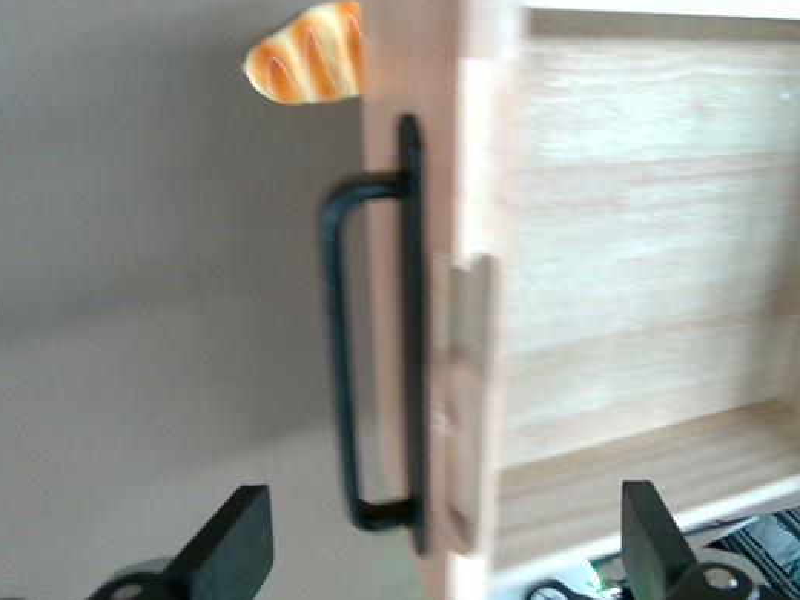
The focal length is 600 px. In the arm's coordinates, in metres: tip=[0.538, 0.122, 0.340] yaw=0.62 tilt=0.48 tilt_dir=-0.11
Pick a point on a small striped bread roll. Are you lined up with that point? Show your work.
Small striped bread roll: at (307, 52)
Where the gripper would land: (301, 148)
Error right in the image: about 0.011 m
Error up in the image: about 0.072 m
Image right, in the arm's axes = (cos(yaw), sin(yaw)) = (cos(0.62), sin(0.62)) = (0.814, 0.581)
Image up, in the arm's axes = (-sin(yaw), cos(yaw)) = (-0.581, 0.814)
Move = error right * image right + error up * image up = 0.011 * (0.814, 0.581) + 0.072 * (-0.581, 0.814) = (-0.033, 0.065) m
New position = tip + move = (0.538, 0.122) + (-0.033, 0.065) = (0.505, 0.187) m
Distance to move = sqrt((-0.033)^2 + 0.065^2) = 0.073 m
Lined up (within 0.02 m)? 0.073 >= 0.02, so no
